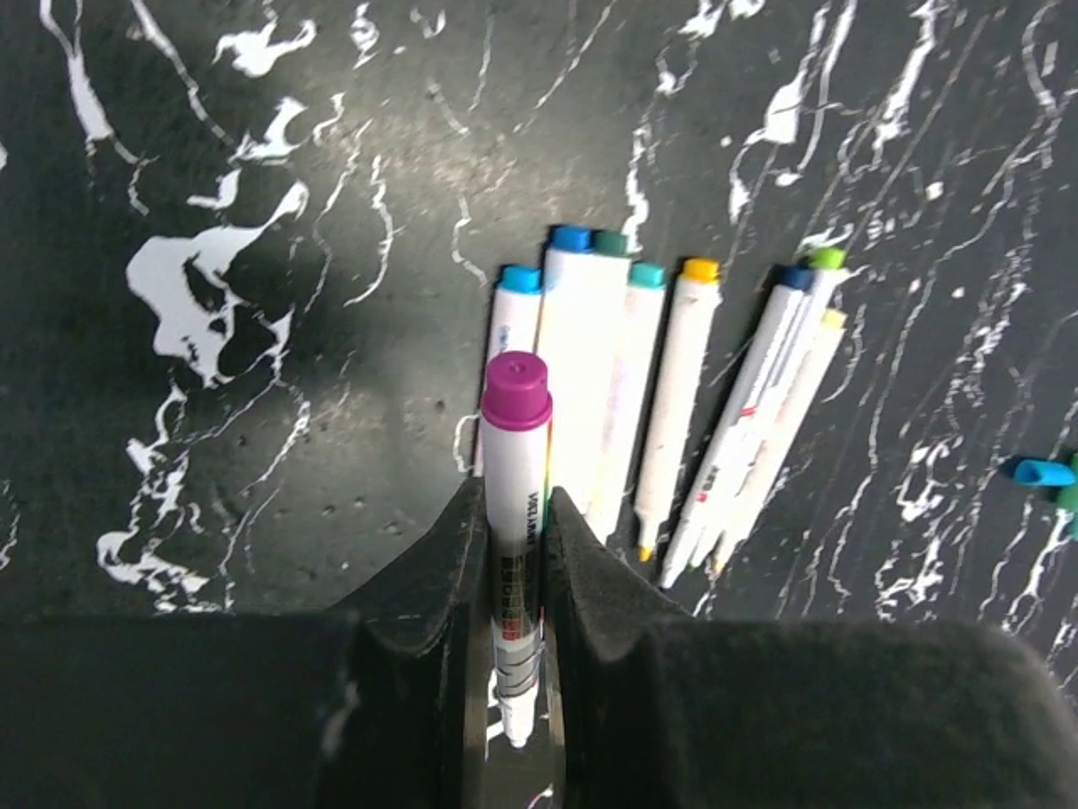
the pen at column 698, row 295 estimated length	11.2 cm
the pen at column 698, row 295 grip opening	1.4 cm
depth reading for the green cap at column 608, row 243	19.9 cm
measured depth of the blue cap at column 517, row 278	19.0 cm
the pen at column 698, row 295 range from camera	21.3 cm
